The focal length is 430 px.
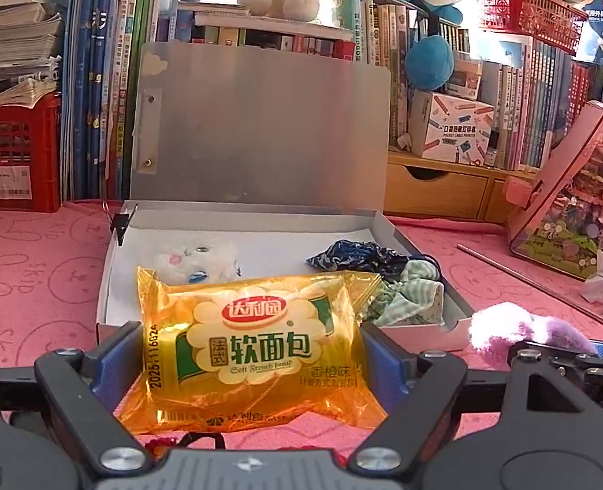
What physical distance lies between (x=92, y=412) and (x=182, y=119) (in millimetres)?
447

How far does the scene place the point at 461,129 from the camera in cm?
58.4

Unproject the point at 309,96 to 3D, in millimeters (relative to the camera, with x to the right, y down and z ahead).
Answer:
(12, -179, 504)

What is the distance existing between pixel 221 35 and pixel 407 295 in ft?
1.215

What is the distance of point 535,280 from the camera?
499 mm

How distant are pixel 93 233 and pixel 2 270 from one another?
0.115 m

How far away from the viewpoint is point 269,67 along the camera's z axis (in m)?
0.486

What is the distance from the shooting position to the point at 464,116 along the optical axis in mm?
576

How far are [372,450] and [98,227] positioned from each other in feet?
1.441

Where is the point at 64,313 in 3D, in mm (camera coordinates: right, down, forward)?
(-181, 55, 295)

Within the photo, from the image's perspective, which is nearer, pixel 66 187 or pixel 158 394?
pixel 158 394

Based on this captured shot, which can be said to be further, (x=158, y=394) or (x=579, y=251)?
(x=579, y=251)

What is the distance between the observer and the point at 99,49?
406 mm

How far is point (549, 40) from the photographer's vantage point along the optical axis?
593 millimetres

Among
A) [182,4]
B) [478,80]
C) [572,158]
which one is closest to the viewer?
[182,4]

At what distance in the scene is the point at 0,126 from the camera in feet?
1.290

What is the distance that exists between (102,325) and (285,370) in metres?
0.171

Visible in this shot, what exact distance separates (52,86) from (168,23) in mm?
156

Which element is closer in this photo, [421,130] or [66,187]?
[66,187]

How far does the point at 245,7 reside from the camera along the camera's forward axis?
1.547 ft

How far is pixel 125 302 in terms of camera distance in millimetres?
314

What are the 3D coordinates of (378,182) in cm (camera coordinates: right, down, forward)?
(9.8, -7.9, 53.9)

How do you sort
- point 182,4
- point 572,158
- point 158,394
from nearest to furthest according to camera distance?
1. point 158,394
2. point 182,4
3. point 572,158
